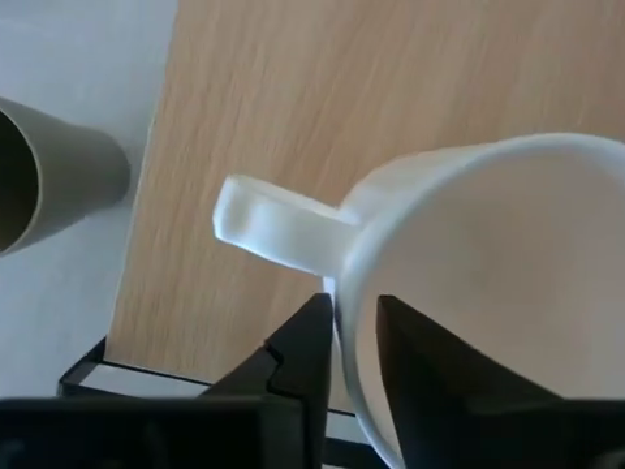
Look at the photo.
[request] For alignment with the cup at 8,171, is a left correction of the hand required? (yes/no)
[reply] Yes
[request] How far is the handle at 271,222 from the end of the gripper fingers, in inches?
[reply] 1.3 in
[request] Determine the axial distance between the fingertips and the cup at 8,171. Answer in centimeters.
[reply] 15.1 cm
